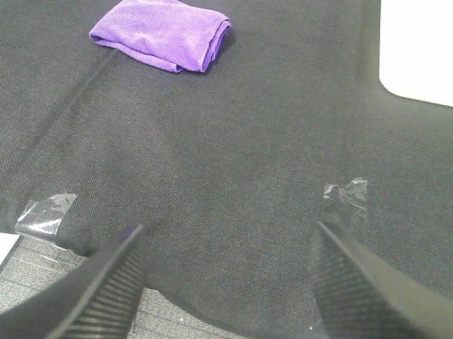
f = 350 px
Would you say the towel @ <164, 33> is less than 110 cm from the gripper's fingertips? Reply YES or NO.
YES.

